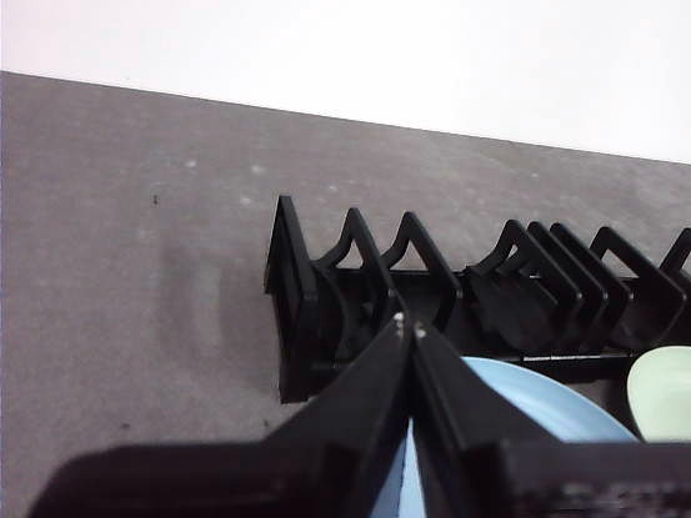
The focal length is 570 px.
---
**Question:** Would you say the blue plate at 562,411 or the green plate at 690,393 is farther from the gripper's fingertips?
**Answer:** the green plate

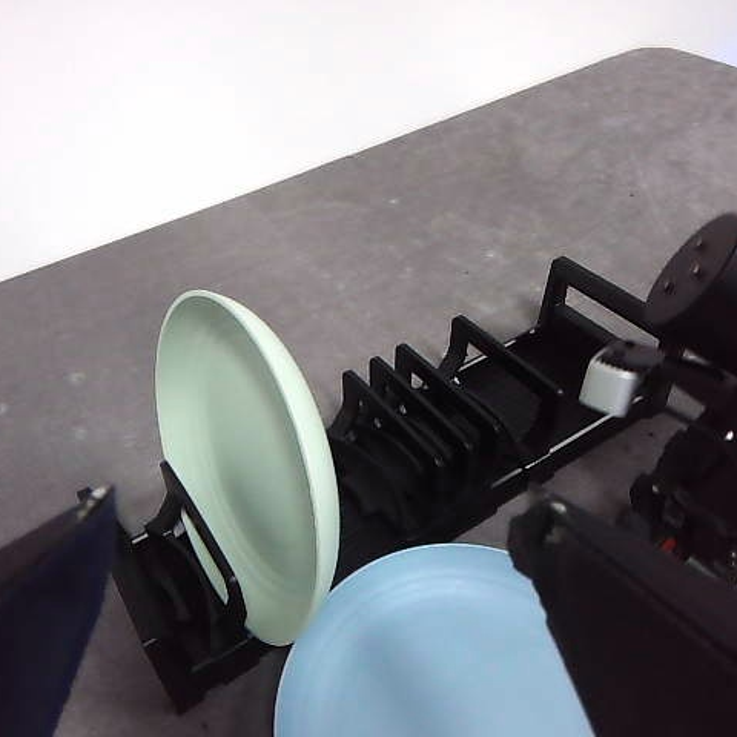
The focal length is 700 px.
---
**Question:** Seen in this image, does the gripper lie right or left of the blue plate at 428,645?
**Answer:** left

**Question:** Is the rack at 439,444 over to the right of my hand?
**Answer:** yep

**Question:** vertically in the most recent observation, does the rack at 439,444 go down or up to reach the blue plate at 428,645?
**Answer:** down

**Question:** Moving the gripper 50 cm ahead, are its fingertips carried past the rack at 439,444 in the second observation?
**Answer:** yep

